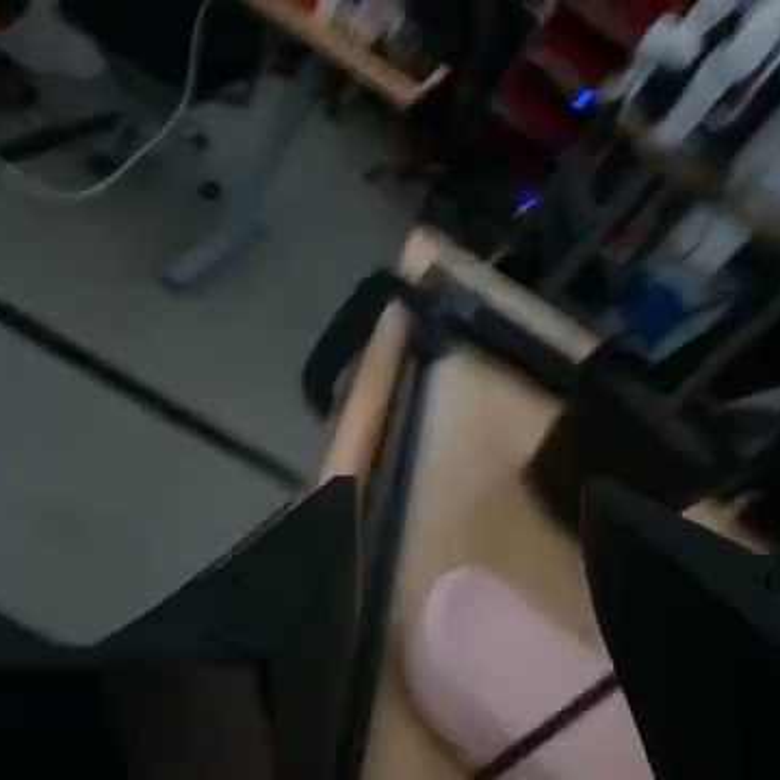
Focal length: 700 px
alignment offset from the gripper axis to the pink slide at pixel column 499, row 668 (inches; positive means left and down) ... [-1.0, 5.4]
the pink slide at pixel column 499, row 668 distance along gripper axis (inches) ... 4.9
